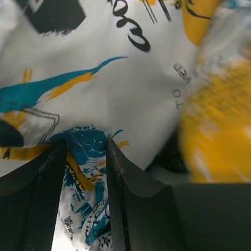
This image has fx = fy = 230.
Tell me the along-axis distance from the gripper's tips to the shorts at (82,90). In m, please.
0.013
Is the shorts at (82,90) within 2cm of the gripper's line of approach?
no
